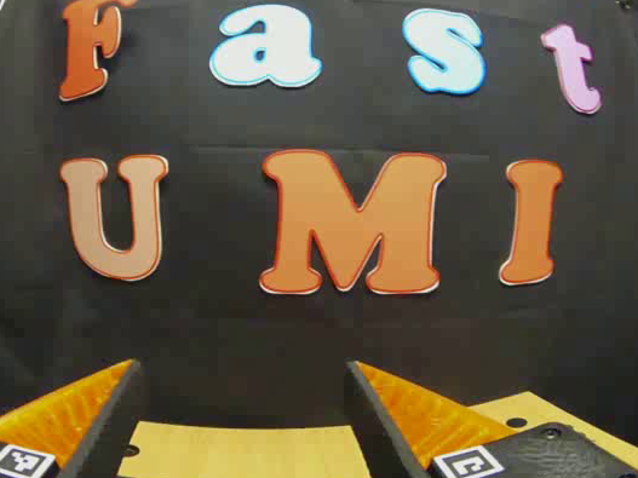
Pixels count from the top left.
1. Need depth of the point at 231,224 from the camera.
approx. 0.712 m
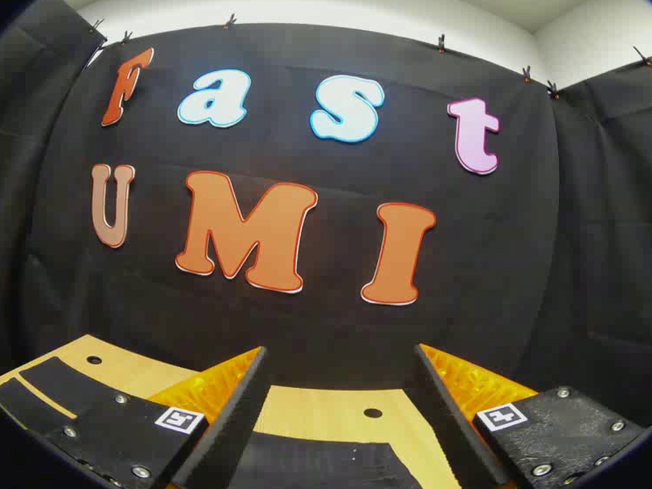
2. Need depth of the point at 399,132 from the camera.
approx. 0.701 m
